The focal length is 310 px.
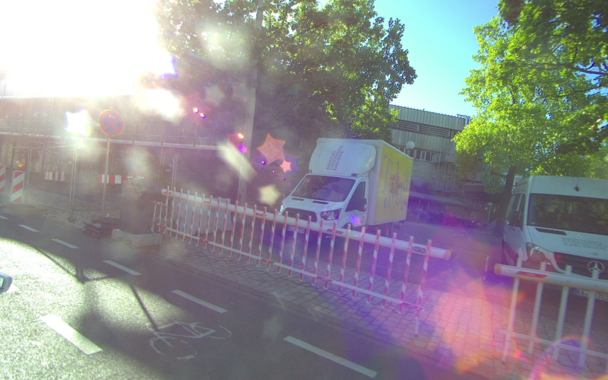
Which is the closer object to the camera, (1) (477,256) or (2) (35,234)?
(2) (35,234)

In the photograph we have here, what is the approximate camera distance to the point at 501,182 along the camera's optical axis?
79.3 feet

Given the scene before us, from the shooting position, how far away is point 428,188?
128 feet

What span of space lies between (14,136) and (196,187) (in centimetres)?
2278

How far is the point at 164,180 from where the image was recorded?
1897 centimetres

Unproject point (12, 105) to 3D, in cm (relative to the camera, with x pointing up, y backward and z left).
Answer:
(781, -2738, 2569)

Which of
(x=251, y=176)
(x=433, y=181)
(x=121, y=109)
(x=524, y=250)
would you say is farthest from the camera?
(x=433, y=181)

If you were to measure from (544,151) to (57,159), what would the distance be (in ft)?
111

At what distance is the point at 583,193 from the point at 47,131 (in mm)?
29572

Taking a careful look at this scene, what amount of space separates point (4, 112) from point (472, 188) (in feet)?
163

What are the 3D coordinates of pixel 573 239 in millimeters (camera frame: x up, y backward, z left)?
(-732, -5752, -4930)

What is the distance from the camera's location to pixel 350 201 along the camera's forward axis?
840 centimetres

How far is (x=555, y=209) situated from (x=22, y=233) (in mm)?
11946

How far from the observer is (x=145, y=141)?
1974 cm

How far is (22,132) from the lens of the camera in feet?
86.7

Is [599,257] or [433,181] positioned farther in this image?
[433,181]

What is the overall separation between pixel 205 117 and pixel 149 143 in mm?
5328

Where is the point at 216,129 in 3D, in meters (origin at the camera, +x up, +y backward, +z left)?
(3.05, -14.22, 4.04)

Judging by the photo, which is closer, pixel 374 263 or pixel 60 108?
pixel 374 263

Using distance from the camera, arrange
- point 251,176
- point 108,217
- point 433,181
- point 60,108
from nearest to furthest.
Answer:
1. point 108,217
2. point 251,176
3. point 60,108
4. point 433,181

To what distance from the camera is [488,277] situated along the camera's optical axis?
7730 mm

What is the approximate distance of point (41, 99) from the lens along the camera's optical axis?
917 inches

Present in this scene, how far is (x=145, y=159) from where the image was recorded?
19.8 meters
